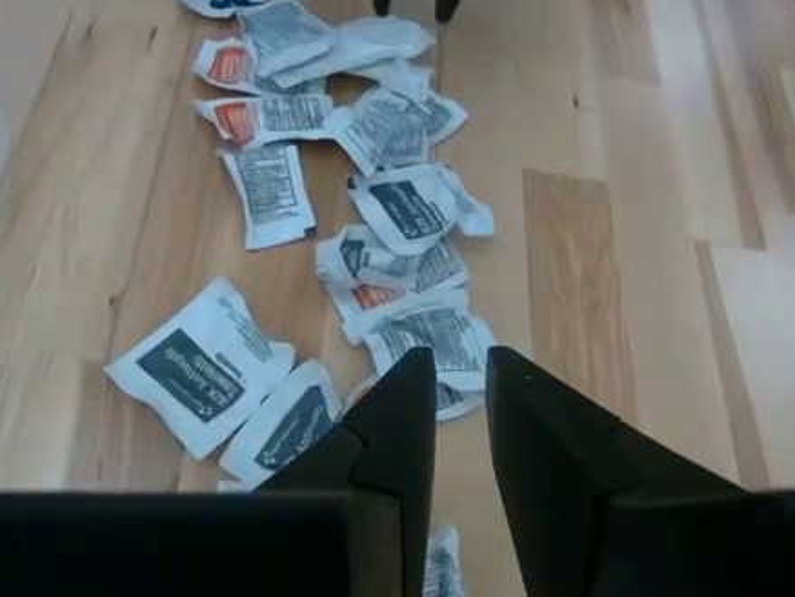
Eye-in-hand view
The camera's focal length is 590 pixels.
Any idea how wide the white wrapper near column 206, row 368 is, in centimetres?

4.6 cm

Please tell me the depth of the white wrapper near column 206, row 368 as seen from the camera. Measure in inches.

8.4 in

